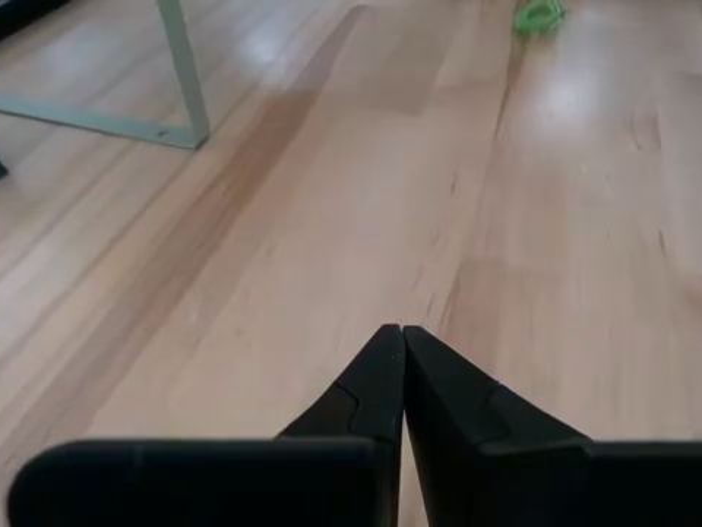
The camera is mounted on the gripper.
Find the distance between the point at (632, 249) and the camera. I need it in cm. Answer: About 21.5 cm.
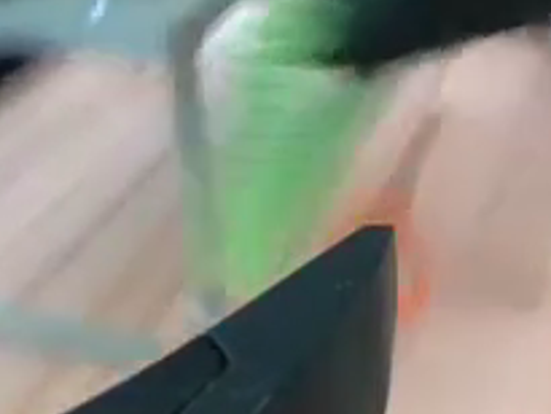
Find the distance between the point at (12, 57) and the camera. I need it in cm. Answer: About 57.0 cm.
